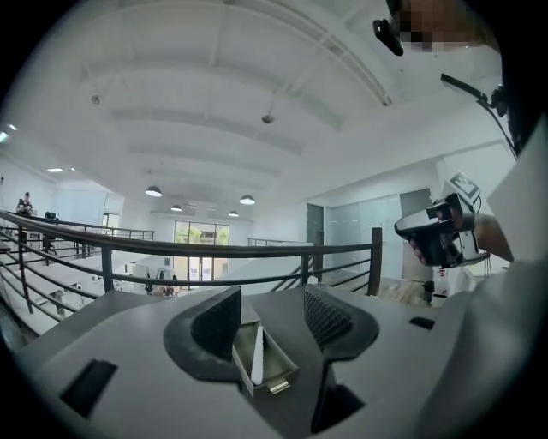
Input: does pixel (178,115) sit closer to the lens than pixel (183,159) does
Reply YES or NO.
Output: YES
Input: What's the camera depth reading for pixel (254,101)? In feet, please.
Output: 7.5
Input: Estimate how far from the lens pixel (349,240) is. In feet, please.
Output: 15.1
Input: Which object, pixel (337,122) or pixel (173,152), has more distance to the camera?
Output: pixel (173,152)
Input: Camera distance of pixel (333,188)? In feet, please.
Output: 9.8
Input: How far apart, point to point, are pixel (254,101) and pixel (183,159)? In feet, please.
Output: 11.0
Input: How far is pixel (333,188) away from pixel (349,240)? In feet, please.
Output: 8.7
